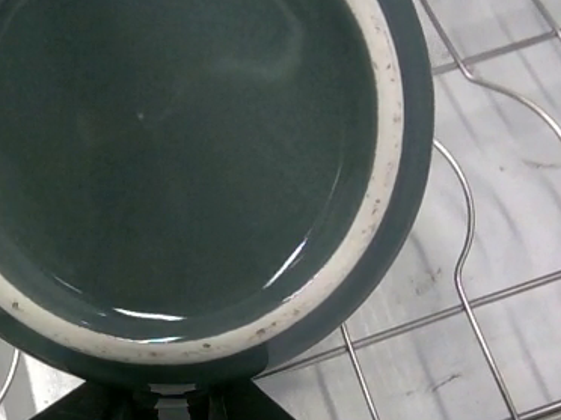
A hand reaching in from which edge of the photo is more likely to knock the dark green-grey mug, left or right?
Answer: left
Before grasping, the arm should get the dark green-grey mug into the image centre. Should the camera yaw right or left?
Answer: left
